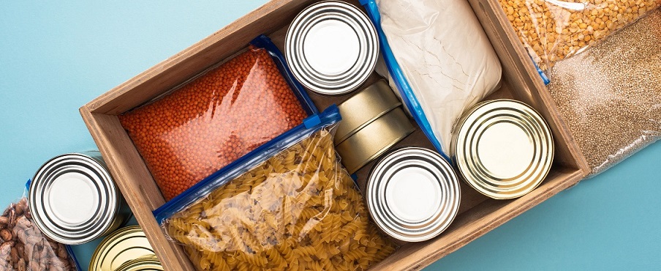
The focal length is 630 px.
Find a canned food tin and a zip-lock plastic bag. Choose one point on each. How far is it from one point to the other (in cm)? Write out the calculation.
Canned food tin: pixel (503, 148), depth ≈ 50.2 cm
Zip-lock plastic bag: pixel (217, 117), depth ≈ 50.7 cm
Gap across the image ≈ 22.9 cm
Depth gap = 50.7 − 50.2 = 0.5 cm
Straight-line distance = √(gap across the image² + depth gap²) = √(22.9² + 0.5²) = 22.9 cm
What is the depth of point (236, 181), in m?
0.49
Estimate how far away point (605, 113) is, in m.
0.55
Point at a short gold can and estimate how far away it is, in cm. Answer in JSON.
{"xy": [374, 139], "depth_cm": 51.1}
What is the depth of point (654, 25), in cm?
55.5
